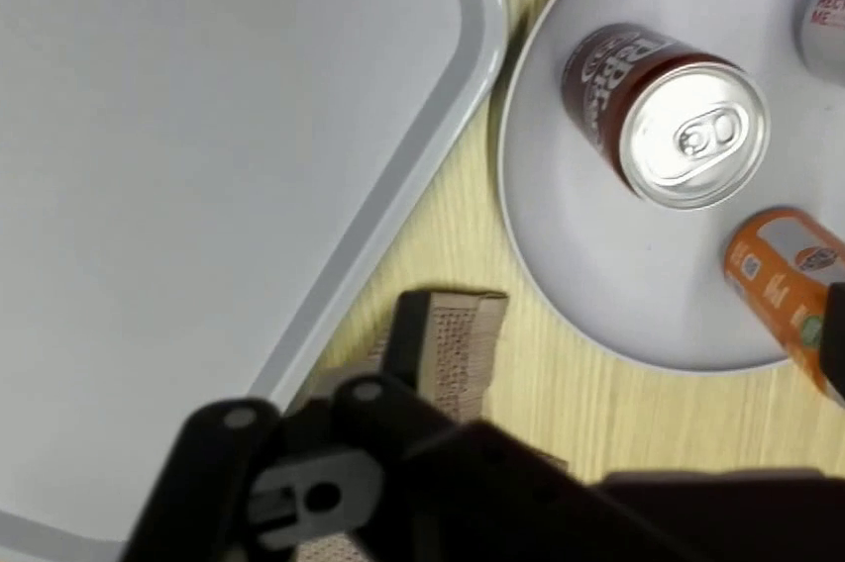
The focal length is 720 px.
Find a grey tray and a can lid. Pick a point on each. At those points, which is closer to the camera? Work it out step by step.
Grey tray: pixel (175, 67), depth ≈ 32.2 cm
Can lid: pixel (695, 127), depth ≈ 25.4 cm
Compare the depths: 25.4 < 32.2
Closer to the camera: can lid
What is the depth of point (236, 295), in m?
0.369
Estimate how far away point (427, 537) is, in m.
0.094
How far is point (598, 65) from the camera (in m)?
0.294
